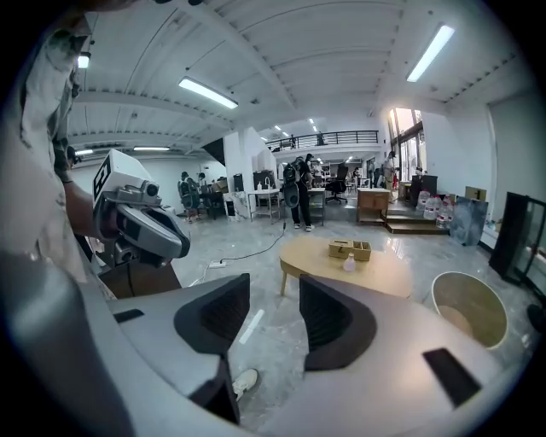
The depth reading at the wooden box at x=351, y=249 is 0.9 metres.
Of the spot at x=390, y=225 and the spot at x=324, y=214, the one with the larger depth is the spot at x=324, y=214.
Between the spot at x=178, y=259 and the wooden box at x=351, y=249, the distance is 2.5 metres.
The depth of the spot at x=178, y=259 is 1.9 metres.
